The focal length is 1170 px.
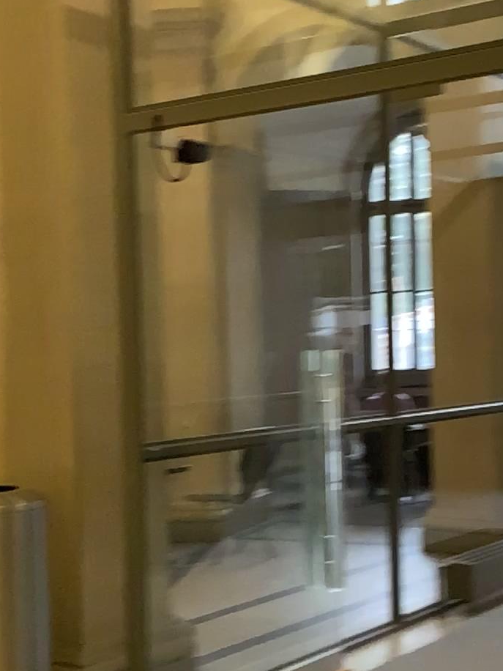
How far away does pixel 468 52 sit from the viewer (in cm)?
377

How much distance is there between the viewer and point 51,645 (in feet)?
16.3

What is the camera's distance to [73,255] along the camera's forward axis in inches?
198

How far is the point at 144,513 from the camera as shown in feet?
15.6

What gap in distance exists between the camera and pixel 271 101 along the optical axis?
14.2 feet

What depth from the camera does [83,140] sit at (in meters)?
5.07
